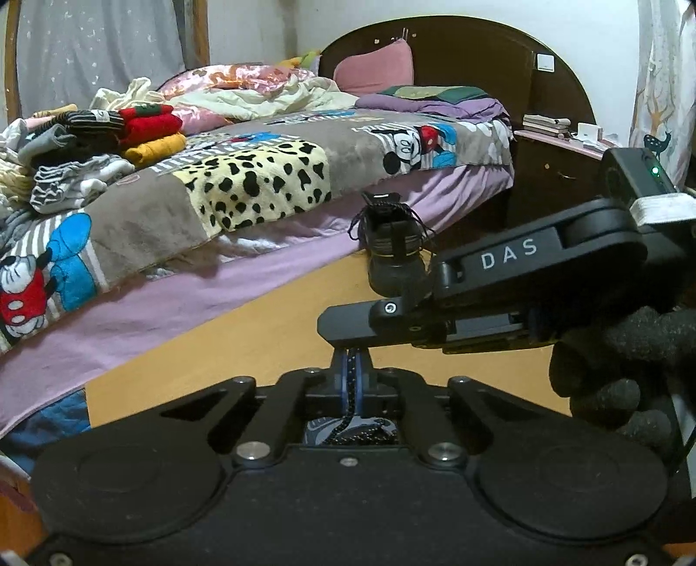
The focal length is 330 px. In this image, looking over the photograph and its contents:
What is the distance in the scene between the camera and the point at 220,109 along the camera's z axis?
45.40 inches

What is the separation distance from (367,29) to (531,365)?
2.054 m

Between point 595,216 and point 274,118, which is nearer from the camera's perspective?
point 595,216

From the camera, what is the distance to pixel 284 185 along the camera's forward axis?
573 mm

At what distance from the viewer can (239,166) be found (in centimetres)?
52.1

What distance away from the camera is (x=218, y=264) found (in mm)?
523

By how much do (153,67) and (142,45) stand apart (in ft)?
0.648

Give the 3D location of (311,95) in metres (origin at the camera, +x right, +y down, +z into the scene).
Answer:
(-0.182, -0.893, 1.380)

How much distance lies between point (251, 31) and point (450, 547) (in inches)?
111.81

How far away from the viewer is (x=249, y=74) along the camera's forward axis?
1316 millimetres

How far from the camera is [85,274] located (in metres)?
0.356

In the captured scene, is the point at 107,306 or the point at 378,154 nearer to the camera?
the point at 107,306

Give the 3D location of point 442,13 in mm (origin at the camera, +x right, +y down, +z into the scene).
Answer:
(501, -1442, 1255)

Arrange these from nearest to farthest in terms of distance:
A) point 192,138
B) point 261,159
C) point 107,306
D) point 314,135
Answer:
1. point 107,306
2. point 261,159
3. point 314,135
4. point 192,138

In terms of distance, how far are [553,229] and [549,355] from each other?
0.370 meters

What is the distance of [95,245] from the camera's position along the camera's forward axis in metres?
0.364

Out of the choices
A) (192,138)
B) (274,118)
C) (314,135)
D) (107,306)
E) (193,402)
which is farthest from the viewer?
(274,118)

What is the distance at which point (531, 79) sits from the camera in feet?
3.434

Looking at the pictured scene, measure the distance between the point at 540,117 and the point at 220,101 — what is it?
4.421ft

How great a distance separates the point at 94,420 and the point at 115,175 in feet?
1.518

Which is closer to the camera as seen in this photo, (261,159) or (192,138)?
(261,159)

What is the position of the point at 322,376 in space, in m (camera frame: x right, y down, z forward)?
(-0.010, 0.035, 0.115)

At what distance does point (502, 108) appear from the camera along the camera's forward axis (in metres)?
1.107
